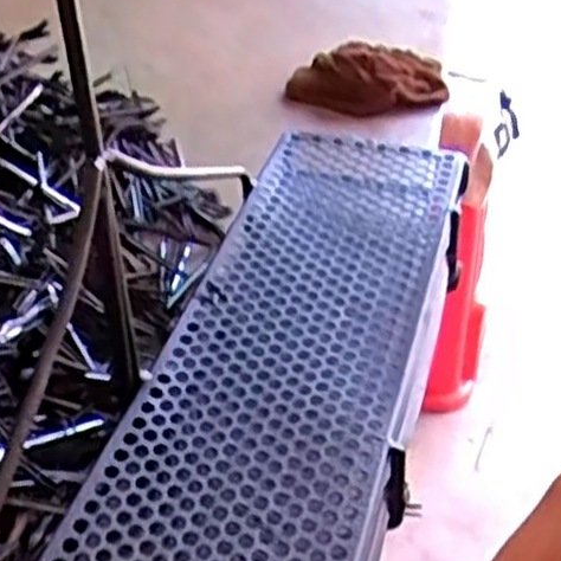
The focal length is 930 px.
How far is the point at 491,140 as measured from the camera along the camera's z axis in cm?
113.4

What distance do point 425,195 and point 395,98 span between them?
23.7 cm

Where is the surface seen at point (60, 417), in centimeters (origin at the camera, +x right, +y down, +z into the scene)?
(-13.5, 8.4, 57.2)

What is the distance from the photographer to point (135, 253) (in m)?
0.698

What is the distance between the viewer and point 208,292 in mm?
589

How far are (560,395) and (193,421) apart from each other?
661mm

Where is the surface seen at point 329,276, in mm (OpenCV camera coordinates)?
(31, -3, 599)

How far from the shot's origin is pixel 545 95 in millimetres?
1096

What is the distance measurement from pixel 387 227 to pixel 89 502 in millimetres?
279

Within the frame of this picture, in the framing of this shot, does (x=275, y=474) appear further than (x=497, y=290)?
No

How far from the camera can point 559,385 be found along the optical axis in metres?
1.068

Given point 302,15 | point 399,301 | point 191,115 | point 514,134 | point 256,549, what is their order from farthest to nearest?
point 514,134, point 302,15, point 191,115, point 399,301, point 256,549

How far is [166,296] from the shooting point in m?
0.682

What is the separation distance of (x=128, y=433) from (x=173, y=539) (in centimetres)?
7.0

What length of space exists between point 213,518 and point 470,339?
35.85 inches

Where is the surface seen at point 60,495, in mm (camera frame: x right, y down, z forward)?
(-124, 121, 527)

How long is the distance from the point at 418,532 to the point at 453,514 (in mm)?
50

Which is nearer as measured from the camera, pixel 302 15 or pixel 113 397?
pixel 113 397

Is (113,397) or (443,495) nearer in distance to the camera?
(113,397)

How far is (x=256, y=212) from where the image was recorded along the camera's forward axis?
2.120ft

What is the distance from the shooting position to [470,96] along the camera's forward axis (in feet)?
3.856

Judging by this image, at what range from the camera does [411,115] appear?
0.886 meters

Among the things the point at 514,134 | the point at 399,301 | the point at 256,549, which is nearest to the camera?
the point at 256,549
